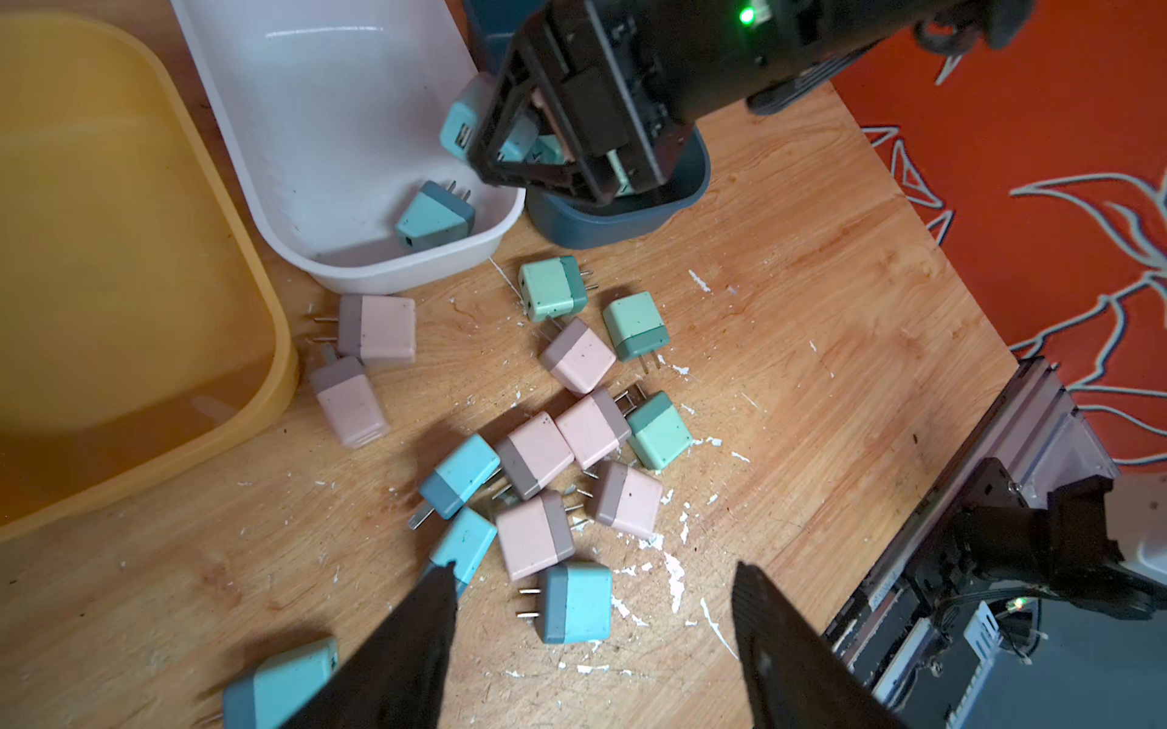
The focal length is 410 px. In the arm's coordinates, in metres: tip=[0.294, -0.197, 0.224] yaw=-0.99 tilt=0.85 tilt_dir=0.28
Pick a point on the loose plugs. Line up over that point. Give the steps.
Loose plugs: pixel (535, 454)
Spot straight below the gripper: (498, 532)
Offset right in the picture ≈ 0.022 m
Offset up in the picture ≈ 0.046 m
Picture right, in the arm's axes = (cos(yaw), sin(yaw)) = (cos(-0.99), sin(-0.99)) = (0.549, -0.836)
Picture up, in the arm's axes = (-sin(yaw), cos(yaw)) = (0.836, 0.549)
Move = offset right × picture right + offset up × picture up = 0.022 × (0.549, -0.836) + 0.046 × (0.836, 0.549) = (0.051, 0.007) m
New position = tip + move = (0.294, -0.197) + (0.051, 0.007) = (0.345, -0.190) m
Length of the move = √(0.051² + 0.007²) = 0.051 m
Already lined up (within 0.02 m)? 0.051 ≥ 0.02, so no
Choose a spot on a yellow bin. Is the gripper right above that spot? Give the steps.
Yellow bin: pixel (126, 253)
Spot straight below the gripper: (498, 532)
Offset right in the picture ≈ -0.236 m
Offset up in the picture ≈ 0.154 m
Picture right, in the arm's axes = (cos(yaw), sin(yaw)) = (cos(-0.99), sin(-0.99)) = (0.549, -0.836)
Picture up, in the arm's axes = (-sin(yaw), cos(yaw)) = (0.836, 0.549)
Move = offset right × picture right + offset up × picture up = -0.236 × (0.549, -0.836) + 0.154 × (0.836, 0.549) = (-0.001, 0.282) m
New position = tip + move = (0.294, -0.197) + (-0.001, 0.282) = (0.293, 0.085) m
Length of the move = √((-0.001)² + 0.282²) = 0.282 m
Lined up (within 0.02 m)? 0.282 ≥ 0.02, so no
